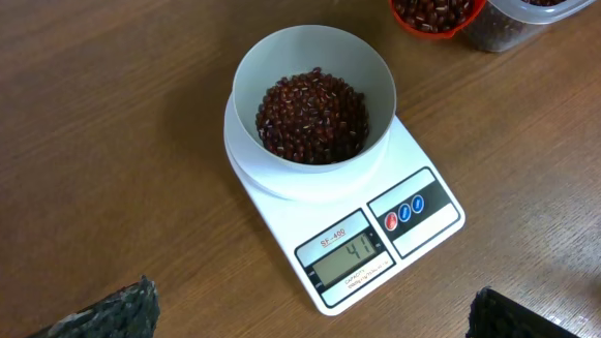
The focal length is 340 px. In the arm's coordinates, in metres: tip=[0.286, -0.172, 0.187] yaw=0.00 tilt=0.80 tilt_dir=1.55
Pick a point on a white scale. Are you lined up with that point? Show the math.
White scale: pixel (357, 217)
Going straight down, the gripper lands at: (310, 306)
Error right in the picture ~ 0.037 m
Error up in the picture ~ 0.071 m
Picture right, in the arm's axes = (cos(yaw), sin(yaw)) = (cos(0.00), sin(0.00)) = (1.000, 0.000)
Picture up, in the arm's axes = (-sin(yaw), cos(yaw)) = (0.000, 1.000)
Move = error right * picture right + error up * picture up = 0.037 * (1.000, 0.000) + 0.071 * (0.000, 1.000) = (0.037, 0.071) m
Target = tip + move = (0.286, -0.172) + (0.037, 0.071) = (0.323, -0.101) m
Distance to move = sqrt(0.037**2 + 0.071**2) = 0.080 m
Lined up (within 0.02 m)? 0.080 >= 0.02, so no
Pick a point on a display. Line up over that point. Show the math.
Display: pixel (355, 252)
Going straight down, the gripper lands at: (310, 306)
Error right in the picture ~ 0.035 m
Error up in the picture ~ 0.042 m
Picture right, in the arm's axes = (cos(yaw), sin(yaw)) = (cos(0.00), sin(0.00)) = (1.000, 0.000)
Picture up, in the arm's axes = (-sin(yaw), cos(yaw)) = (0.000, 1.000)
Move = error right * picture right + error up * picture up = 0.035 * (1.000, 0.000) + 0.042 * (0.000, 1.000) = (0.035, 0.042) m
Target = tip + move = (0.286, -0.172) + (0.035, 0.042) = (0.321, -0.130) m
Distance to move = sqrt(0.035**2 + 0.042**2) = 0.055 m
Already lined up (within 0.02 m)? 0.055 >= 0.02, so no
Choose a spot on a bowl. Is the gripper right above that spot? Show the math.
Bowl: pixel (302, 48)
Going straight down, the gripper lands at: (310, 306)
Error right in the picture ~ -0.012 m
Error up in the picture ~ 0.199 m
Picture right, in the arm's axes = (cos(yaw), sin(yaw)) = (cos(0.00), sin(0.00)) = (1.000, 0.000)
Picture up, in the arm's axes = (-sin(yaw), cos(yaw)) = (0.000, 1.000)
Move = error right * picture right + error up * picture up = -0.012 * (1.000, 0.000) + 0.199 * (0.000, 1.000) = (-0.012, 0.199) m
Target = tip + move = (0.286, -0.172) + (-0.012, 0.199) = (0.274, 0.027) m
Distance to move = sqrt((-0.012)**2 + 0.199**2) = 0.199 m
Lined up (within 0.02 m)? 0.199 >= 0.02, so no
